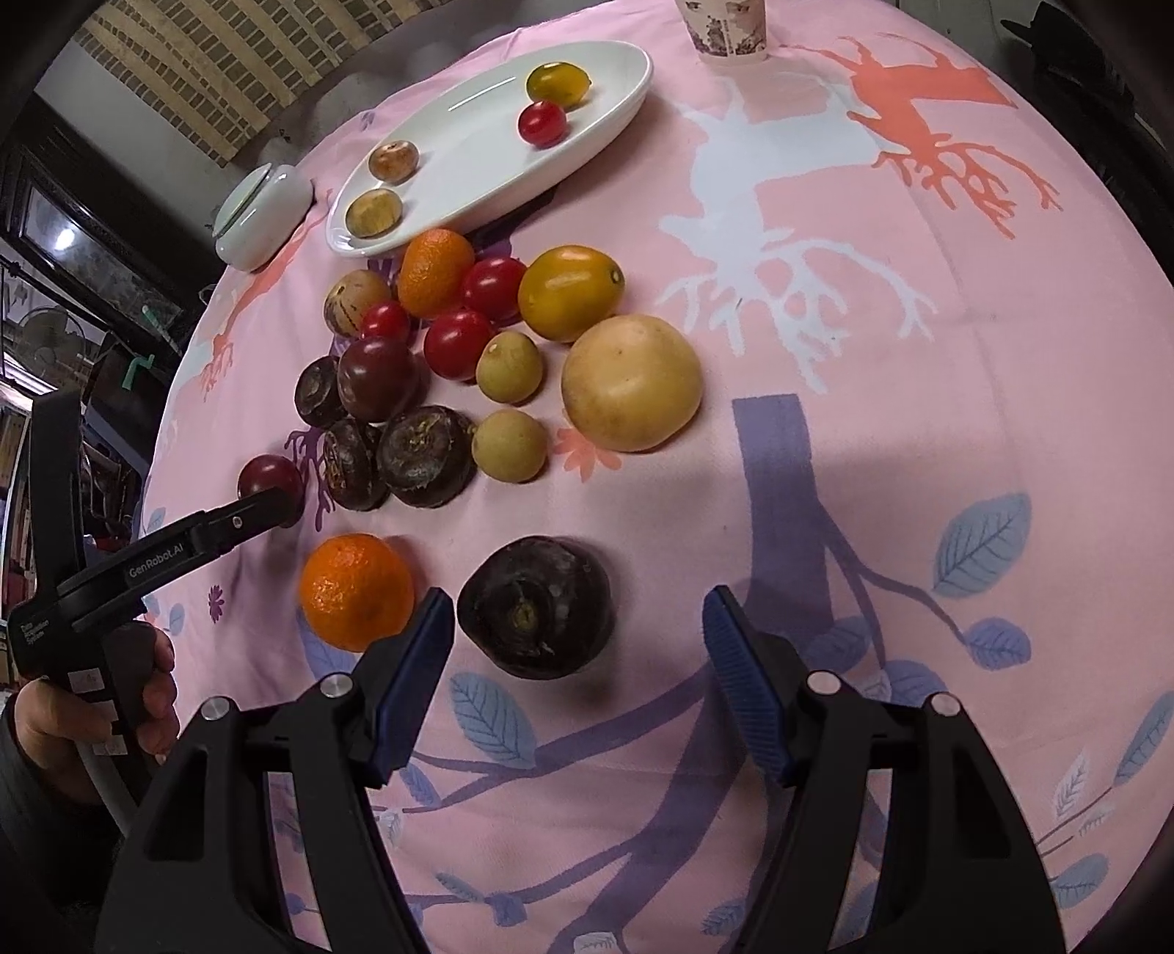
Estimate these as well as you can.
estimated width of the large yellow round fruit located at (633,372) ... 4 centimeters
d(the large yellow round fruit located at (633,372), the white oval plate located at (478,170)) ... 22 centimeters
